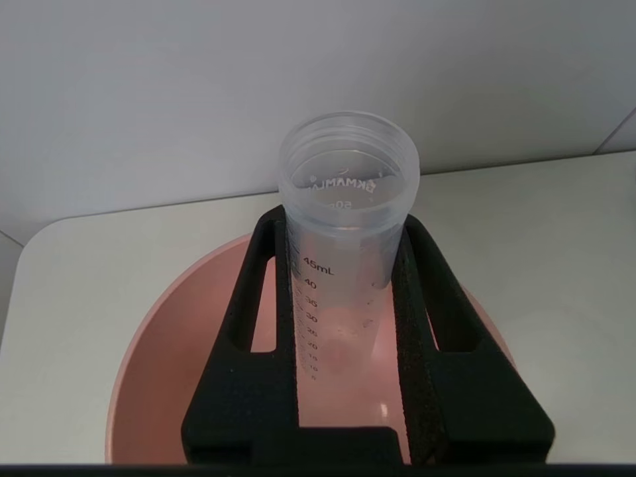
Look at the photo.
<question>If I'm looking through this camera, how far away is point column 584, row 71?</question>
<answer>Maybe 224 mm.</answer>
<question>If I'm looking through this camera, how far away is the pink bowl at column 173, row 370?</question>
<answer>Maybe 184 mm.</answer>
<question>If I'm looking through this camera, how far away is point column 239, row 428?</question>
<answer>Maybe 65 mm.</answer>
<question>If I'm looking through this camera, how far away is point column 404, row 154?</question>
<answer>Maybe 112 mm.</answer>
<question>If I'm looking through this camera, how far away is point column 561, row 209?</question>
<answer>Maybe 274 mm.</answer>
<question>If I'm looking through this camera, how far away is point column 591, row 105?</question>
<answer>Maybe 250 mm.</answer>
